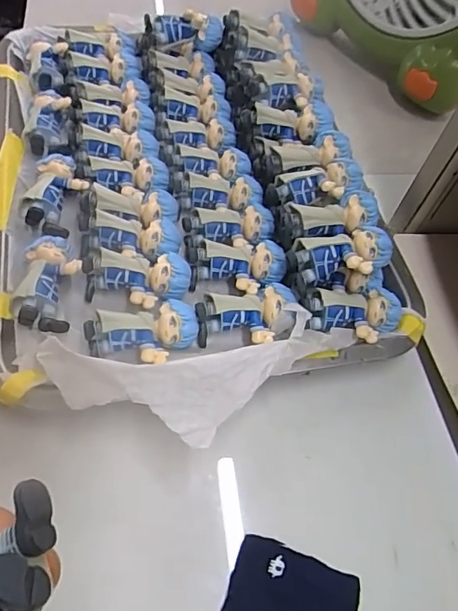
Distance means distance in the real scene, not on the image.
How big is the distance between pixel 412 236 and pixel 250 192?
0.12 m

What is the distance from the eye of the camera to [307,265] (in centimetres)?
28.8

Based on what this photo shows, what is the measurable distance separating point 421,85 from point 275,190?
0.20m

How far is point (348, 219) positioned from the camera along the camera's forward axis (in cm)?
29.7

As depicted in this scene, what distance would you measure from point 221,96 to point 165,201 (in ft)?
0.42

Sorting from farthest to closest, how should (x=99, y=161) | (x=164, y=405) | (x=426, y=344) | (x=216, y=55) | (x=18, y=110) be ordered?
(x=216, y=55), (x=18, y=110), (x=99, y=161), (x=426, y=344), (x=164, y=405)

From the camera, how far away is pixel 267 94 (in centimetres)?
35.9

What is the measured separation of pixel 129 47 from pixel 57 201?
0.593 feet

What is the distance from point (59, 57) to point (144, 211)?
0.17 metres

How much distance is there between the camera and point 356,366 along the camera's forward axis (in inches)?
11.51

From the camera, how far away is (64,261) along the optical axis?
284 mm

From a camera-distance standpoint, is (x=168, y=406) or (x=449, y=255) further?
(x=449, y=255)

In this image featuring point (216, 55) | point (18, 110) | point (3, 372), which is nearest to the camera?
point (3, 372)

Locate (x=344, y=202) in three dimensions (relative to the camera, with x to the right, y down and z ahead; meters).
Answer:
(0.072, -0.064, 0.300)

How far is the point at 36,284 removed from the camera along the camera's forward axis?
269 millimetres

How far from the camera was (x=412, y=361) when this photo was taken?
0.29 meters

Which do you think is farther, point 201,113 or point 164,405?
point 201,113

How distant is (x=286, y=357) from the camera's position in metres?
0.24

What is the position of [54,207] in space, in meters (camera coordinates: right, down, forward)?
(-0.114, -0.064, 0.315)

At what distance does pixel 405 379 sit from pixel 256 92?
0.750 ft

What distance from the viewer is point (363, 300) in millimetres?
284

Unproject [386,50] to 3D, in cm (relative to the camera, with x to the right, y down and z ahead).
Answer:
(14.3, -23.1, 43.7)
